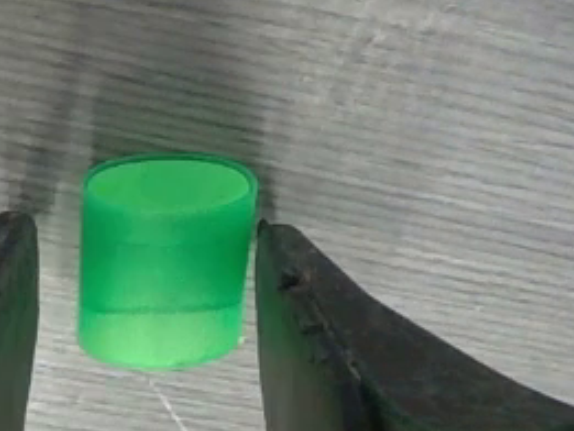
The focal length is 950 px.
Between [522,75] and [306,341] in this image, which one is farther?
[522,75]

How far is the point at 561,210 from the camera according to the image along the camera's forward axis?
0.162 meters

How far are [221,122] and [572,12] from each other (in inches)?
2.07

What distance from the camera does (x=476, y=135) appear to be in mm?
150

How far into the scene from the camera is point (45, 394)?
6.89 inches

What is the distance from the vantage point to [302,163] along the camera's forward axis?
0.490 ft

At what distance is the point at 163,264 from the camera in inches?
5.45

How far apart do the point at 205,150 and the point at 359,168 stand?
0.96 inches

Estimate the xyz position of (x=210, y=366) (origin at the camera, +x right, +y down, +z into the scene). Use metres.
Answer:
(-0.015, 0.027, 0.175)

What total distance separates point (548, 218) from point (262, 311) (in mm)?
57

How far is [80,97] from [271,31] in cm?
2.9

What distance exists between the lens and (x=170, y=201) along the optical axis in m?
0.138

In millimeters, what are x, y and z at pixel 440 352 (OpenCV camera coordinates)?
(14, 13, 94)

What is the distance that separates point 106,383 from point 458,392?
10.6 cm

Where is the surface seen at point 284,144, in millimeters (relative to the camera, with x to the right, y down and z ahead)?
(-1, -11, 147)

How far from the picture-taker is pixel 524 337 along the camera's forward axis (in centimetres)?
18.1

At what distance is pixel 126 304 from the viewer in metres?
0.140

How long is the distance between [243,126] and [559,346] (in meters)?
0.077

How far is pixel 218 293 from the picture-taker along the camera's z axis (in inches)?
5.67
